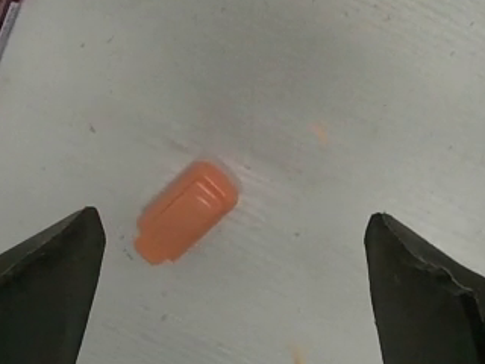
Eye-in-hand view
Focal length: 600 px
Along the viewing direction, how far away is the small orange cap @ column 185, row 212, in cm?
24.2 centimetres
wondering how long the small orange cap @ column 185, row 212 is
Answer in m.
0.050 metres
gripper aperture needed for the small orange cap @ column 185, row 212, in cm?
2.6 centimetres
